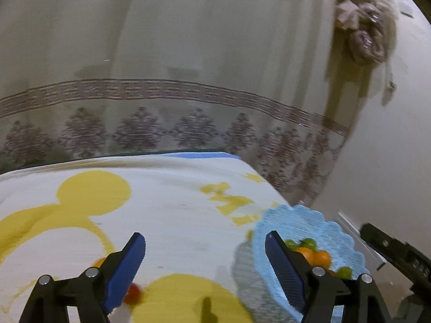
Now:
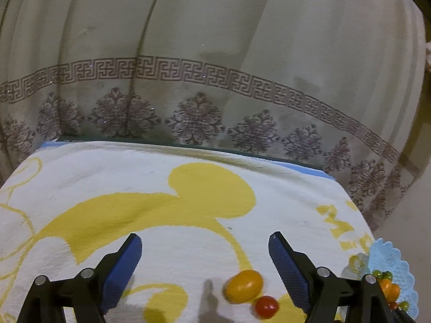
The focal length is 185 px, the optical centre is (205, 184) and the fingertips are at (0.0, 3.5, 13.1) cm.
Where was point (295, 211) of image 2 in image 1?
[173, 196]
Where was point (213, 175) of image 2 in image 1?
[94, 180]
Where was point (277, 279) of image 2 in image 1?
[143, 266]
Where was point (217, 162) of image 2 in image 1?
[101, 167]
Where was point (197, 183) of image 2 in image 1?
[79, 190]
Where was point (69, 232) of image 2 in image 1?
out of view
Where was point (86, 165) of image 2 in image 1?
[1, 193]
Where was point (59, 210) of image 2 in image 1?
out of view
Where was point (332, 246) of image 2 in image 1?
[220, 224]
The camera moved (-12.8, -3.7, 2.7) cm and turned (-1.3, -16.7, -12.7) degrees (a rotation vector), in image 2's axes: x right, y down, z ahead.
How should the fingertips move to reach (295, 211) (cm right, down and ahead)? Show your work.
In image 1: (173, 196)
Lens distortion: too large to triangulate
Estimated depth ~ 30.6 cm
Right of the camera ~ 16.6 cm
Down from the camera ~ 4.9 cm
From the fingertips = (right, down, depth) - fingertips = (16.6, 4.9, 30.6) - (0.0, 3.5, 13.1) = (16.6, 1.4, 17.5) cm
Between the fingers? no
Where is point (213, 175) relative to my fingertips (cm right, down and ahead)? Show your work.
In image 1: (94, 180)
Lens distortion: too large to triangulate
Estimated depth ~ 34.6 cm
Right of the camera ~ 1.7 cm
Down from the camera ~ -1.7 cm
From the fingertips = (right, down, depth) - fingertips = (1.7, -1.7, 34.6) - (0.0, 3.5, 13.1) = (1.7, -5.2, 21.5) cm
Between the fingers? no
